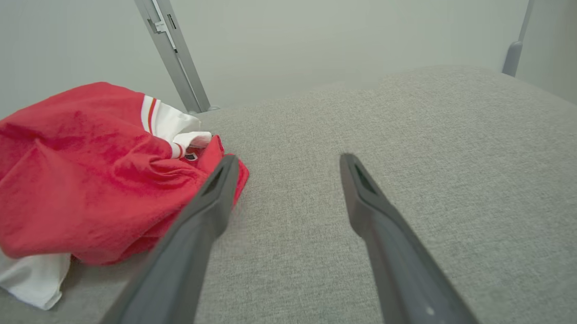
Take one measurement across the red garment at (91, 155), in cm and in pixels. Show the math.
Physical size: about 17.2 cm
Edge pixels: (13, 257), (140, 93)
Apparent size = sqrt((140 - 13)^2 + (257 - 93)^2) = 207 px
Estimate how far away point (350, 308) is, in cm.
15.1
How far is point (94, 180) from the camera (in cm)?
17.7
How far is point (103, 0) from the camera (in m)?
0.589
